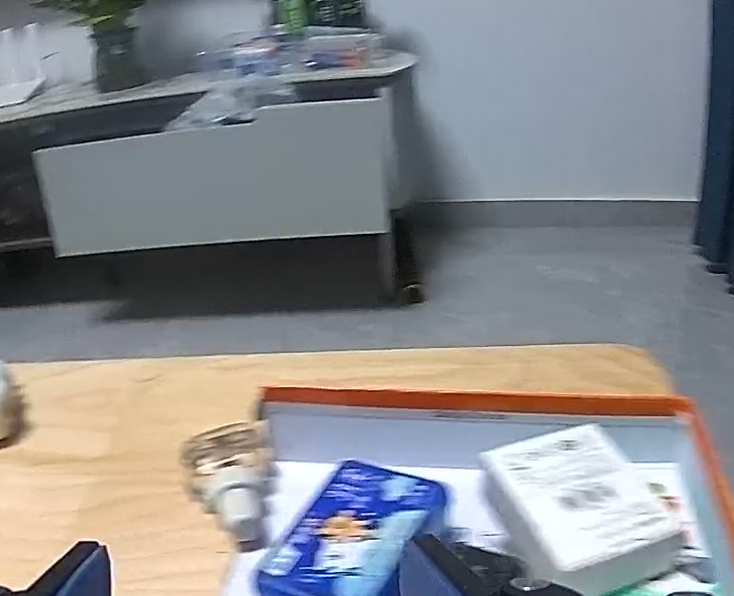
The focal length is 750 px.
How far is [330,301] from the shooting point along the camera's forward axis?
1.41m

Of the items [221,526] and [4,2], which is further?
[4,2]

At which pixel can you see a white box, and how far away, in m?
(580, 495), 0.275 m

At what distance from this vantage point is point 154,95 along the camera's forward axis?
124.1 cm

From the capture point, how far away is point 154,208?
120.0 centimetres

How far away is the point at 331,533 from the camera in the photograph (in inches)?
11.70

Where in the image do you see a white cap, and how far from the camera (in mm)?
(231, 479), 341 mm

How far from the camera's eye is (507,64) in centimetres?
153.9

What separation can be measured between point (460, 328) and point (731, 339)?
19.71 inches

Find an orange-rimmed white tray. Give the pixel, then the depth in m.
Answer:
(459,405), 0.364 m

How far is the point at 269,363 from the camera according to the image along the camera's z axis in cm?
49.3

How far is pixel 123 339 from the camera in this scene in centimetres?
131.2

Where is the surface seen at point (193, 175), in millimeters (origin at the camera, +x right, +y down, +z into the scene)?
(-276, -202, 1178)

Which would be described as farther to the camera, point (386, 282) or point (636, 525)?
point (386, 282)

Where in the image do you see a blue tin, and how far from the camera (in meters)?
[354, 540], 0.292 meters

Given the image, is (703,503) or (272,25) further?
(272,25)

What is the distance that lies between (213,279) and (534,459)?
1281 mm

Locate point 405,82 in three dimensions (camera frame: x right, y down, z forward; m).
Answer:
(0.091, -0.462, 1.566)

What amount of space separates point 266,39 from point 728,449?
1.09 metres

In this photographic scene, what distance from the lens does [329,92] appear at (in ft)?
4.00

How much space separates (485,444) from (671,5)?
1.44 metres
